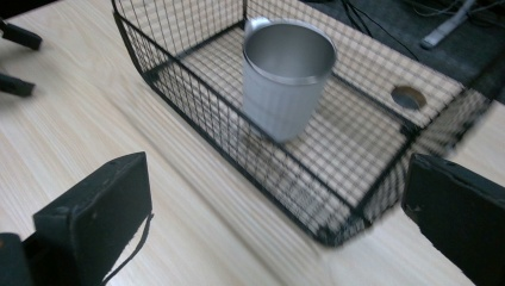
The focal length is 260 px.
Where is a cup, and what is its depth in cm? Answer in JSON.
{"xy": [290, 51], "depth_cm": 27.0}
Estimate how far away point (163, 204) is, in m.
0.27
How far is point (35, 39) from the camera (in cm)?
37.3
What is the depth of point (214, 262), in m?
0.24
